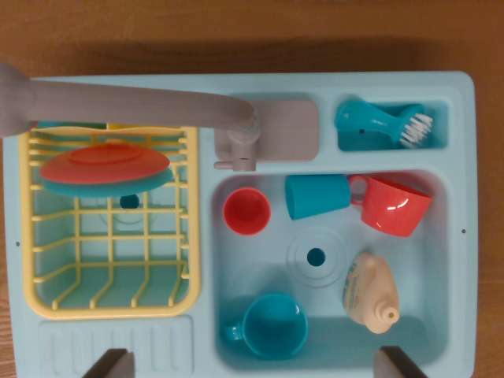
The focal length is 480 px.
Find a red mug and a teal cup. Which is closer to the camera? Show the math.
Red mug: pixel (394, 208), depth ≈ 41.5 cm
Teal cup: pixel (273, 326), depth ≈ 45.8 cm
Depths: 41.5 < 45.8
Closer: red mug
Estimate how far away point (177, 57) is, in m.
0.49
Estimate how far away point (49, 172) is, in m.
0.36
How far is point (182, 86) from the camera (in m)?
0.40
